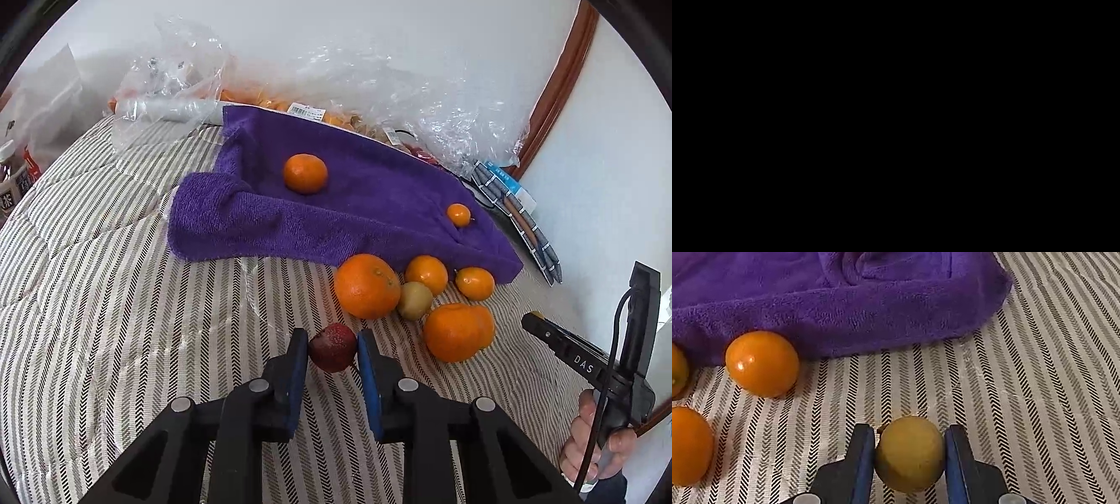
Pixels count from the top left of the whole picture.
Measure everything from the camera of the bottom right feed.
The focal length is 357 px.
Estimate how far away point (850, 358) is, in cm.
17.8
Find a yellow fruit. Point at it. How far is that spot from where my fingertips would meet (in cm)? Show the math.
Where the fingertips would meet: pixel (912, 442), depth ≈ 12.9 cm
Yellow fruit: pixel (909, 453), depth ≈ 10.5 cm
Ahead = object depth - fingertip depth = 10.5 - 12.9 = -2.4 cm
Right of the fingertips ≈ -0.1 cm
Down from the fingertips ≈ -0.3 cm
Total distance = √(ahead² + right² + down²) = √((-2.4)² + (-0.1)² + (-0.3)²) = 2.4 cm
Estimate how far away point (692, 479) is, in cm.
12.5
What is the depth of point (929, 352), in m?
0.177
